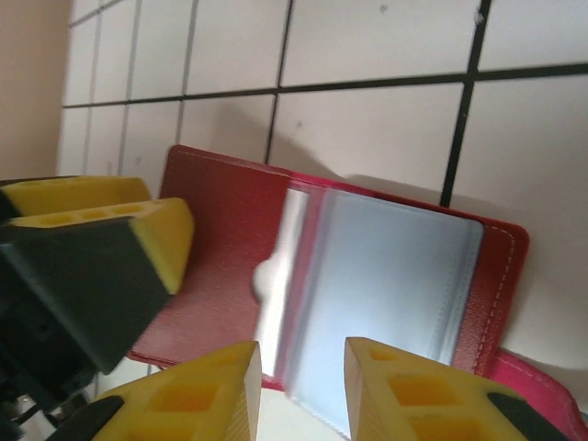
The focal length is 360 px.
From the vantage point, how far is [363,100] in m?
0.16

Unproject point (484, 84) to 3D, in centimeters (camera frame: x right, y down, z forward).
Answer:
(6.6, -4.9, 12.4)

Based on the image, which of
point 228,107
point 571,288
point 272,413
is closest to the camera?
point 571,288

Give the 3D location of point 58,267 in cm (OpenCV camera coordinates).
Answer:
(-7.3, 1.4, 11.2)

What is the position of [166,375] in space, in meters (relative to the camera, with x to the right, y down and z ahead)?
(-0.025, 0.030, 0.071)

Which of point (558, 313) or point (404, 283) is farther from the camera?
point (404, 283)

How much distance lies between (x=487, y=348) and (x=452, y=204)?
0.05m

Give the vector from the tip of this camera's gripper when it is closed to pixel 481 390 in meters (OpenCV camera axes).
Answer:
(0.031, -0.005, -0.030)

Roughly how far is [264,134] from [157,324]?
112 millimetres

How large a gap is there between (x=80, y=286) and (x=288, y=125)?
0.12 metres

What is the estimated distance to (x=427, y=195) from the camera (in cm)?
13.7

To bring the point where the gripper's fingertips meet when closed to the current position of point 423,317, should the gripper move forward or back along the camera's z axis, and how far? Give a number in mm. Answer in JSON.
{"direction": "forward", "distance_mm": 37}

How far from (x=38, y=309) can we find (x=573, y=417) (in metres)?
0.17

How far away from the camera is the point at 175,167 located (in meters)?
0.17

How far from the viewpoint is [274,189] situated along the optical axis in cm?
16.4

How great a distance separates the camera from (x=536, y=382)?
0.11 metres

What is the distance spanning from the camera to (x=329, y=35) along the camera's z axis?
17.2 cm

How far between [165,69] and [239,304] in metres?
0.21

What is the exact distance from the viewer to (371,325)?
5.58 inches

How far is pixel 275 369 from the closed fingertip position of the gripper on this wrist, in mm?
86

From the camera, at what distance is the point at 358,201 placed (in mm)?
146

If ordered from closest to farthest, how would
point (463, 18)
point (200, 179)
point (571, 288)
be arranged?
1. point (571, 288)
2. point (463, 18)
3. point (200, 179)

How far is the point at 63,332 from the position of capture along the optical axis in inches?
4.79

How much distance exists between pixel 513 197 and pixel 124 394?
0.12 m

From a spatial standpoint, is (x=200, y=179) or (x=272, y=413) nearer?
(x=200, y=179)

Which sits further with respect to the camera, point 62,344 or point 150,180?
point 150,180

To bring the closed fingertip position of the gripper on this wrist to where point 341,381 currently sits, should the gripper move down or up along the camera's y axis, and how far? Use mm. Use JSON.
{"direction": "down", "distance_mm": 30}
